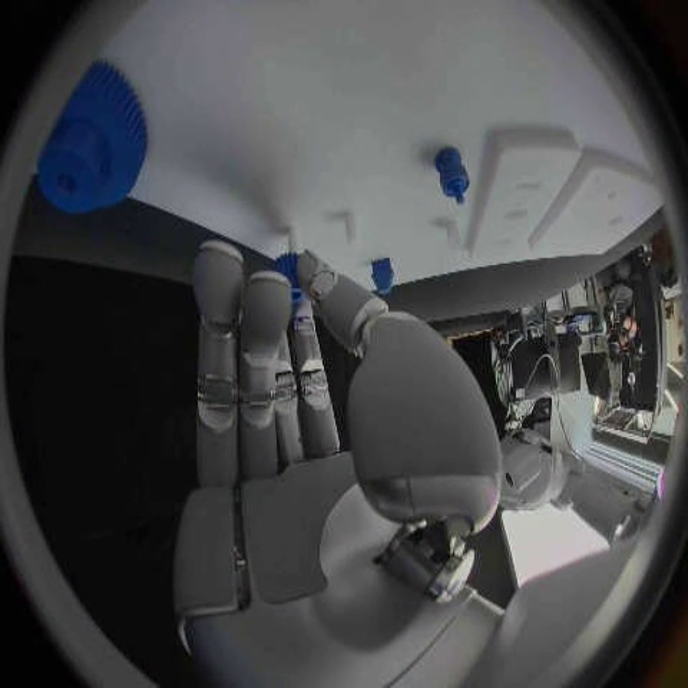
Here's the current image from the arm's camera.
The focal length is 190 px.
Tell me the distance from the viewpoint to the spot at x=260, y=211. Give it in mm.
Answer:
about 99 mm
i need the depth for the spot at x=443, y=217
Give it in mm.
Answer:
about 112 mm
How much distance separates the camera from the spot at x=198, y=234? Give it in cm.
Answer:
about 11.5 cm
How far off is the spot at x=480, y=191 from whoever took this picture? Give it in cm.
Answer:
about 8.1 cm
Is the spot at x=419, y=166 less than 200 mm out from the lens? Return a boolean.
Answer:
true
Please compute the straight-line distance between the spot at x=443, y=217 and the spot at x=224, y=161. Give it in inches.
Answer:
about 5.2 in
